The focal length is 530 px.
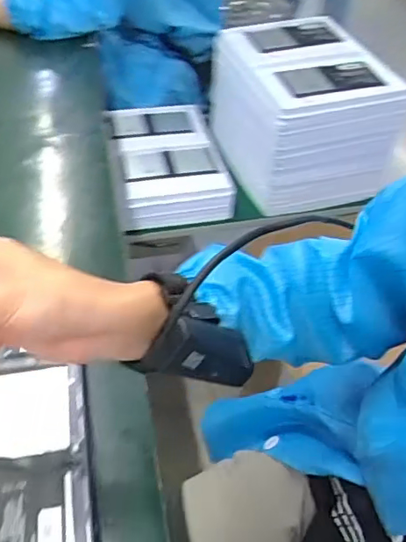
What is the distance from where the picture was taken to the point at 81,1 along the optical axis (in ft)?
3.21

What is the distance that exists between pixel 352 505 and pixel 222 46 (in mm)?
857

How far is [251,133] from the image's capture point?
3.040 feet

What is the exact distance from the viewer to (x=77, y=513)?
0.37 m

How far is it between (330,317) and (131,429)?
18.8cm

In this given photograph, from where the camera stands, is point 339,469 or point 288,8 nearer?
point 339,469

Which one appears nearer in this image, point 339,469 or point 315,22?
point 339,469

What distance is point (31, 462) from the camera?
39.1cm

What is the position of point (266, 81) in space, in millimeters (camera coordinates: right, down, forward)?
(114, -342, 943)

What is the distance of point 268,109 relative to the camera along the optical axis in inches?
35.97

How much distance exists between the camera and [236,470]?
58.1cm

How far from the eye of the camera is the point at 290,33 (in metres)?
1.04

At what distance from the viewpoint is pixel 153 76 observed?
1181 millimetres

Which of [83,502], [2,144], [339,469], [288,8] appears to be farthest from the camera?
[288,8]

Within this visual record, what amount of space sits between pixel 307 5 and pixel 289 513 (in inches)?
104.35

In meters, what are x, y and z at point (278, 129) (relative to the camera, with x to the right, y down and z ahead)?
(0.125, -0.235, 0.875)

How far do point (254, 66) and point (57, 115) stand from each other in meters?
0.39

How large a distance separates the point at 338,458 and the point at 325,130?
1.862 ft

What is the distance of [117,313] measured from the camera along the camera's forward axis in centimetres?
31.9

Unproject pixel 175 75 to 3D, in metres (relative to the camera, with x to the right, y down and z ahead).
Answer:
(-0.064, -0.456, 1.217)

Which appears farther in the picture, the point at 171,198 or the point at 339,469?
the point at 171,198

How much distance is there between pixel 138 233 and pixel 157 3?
1.625 feet

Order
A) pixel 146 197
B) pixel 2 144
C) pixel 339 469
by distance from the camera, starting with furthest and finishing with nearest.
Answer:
pixel 146 197 > pixel 2 144 > pixel 339 469
